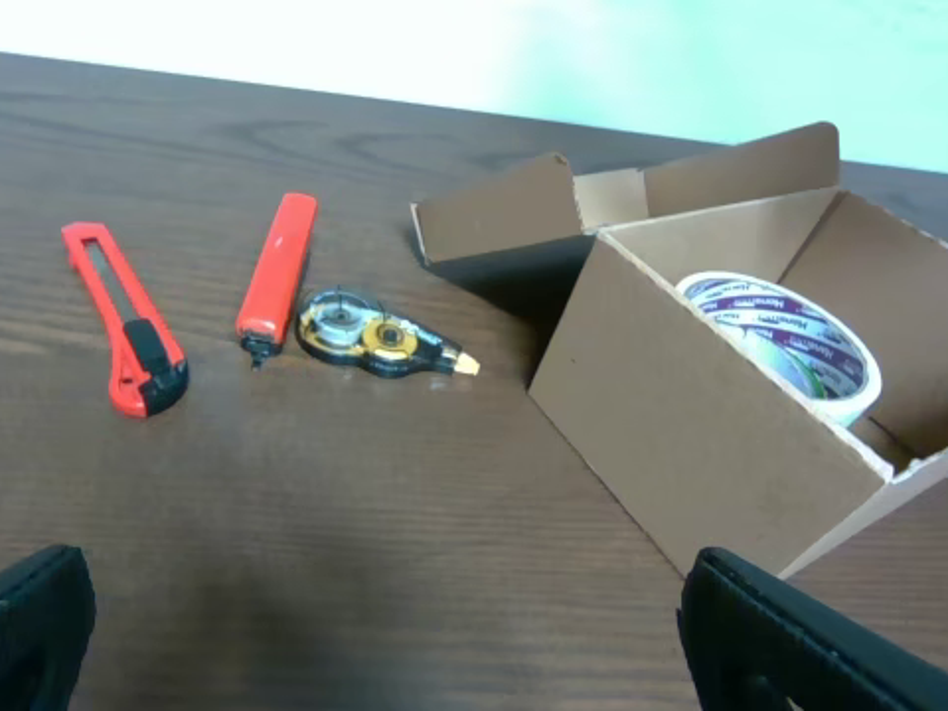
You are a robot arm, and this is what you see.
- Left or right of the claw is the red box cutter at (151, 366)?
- left
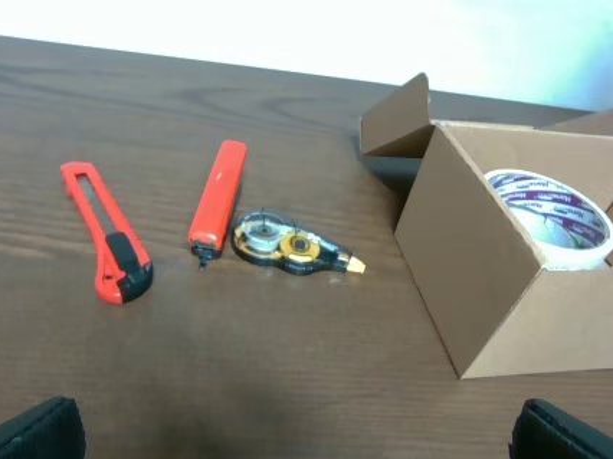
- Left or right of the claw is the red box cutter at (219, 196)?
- left
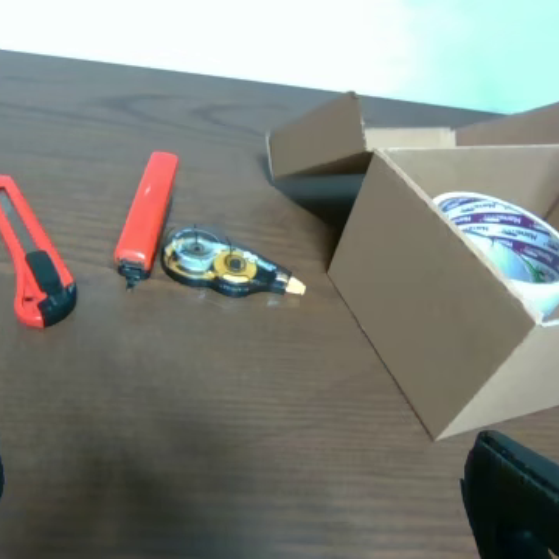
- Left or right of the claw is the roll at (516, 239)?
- right
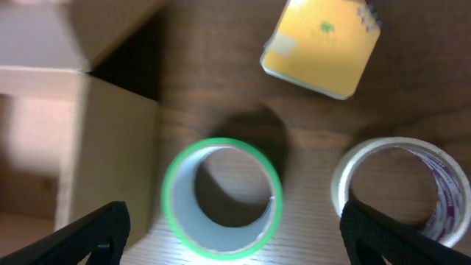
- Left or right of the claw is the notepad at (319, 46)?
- right
